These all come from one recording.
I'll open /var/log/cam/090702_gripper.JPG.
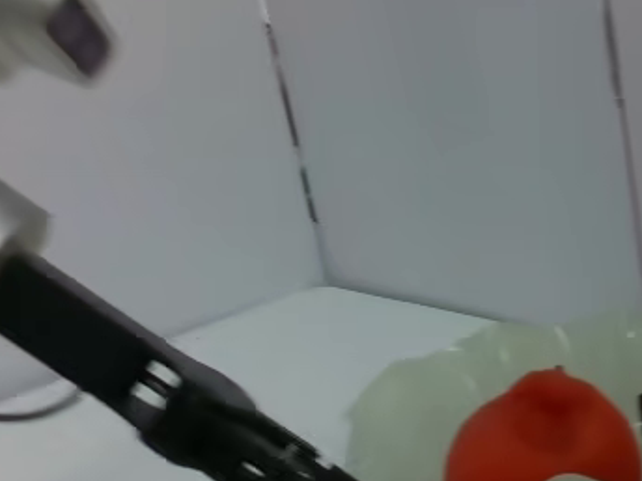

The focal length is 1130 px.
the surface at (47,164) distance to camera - 35.3 inches
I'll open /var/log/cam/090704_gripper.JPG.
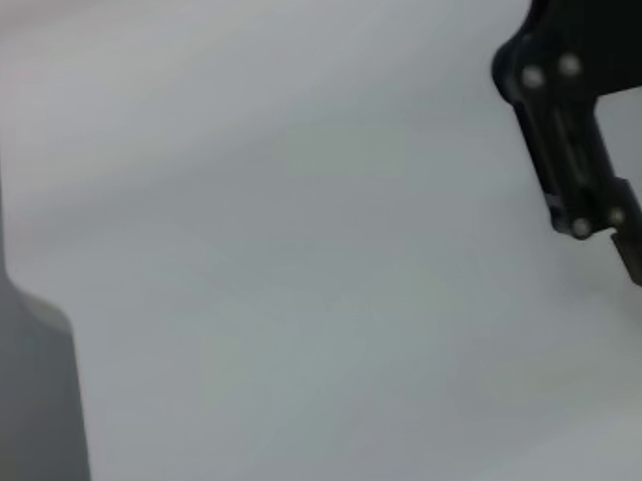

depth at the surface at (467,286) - 15.4 inches
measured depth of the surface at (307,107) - 20.8 inches
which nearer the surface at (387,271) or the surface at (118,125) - the surface at (387,271)
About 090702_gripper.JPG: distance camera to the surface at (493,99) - 29.2 inches
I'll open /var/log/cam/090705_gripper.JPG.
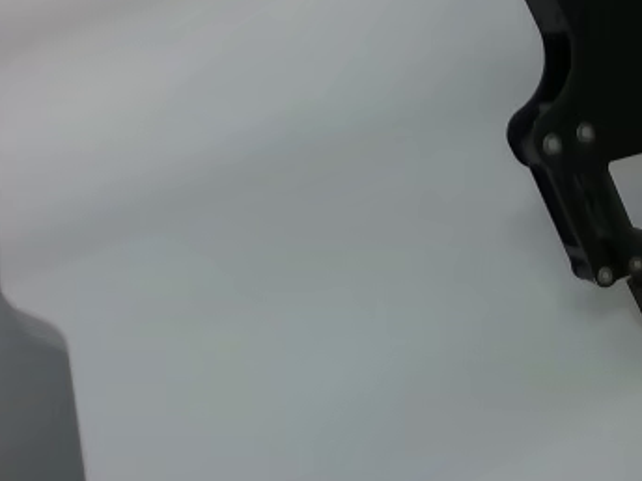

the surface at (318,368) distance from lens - 15.2 inches
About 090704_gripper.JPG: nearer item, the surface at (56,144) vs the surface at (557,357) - the surface at (557,357)
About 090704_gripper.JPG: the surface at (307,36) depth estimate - 23.1 inches
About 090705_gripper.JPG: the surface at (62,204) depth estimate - 21.1 inches
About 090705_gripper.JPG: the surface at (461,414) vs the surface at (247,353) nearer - the surface at (461,414)
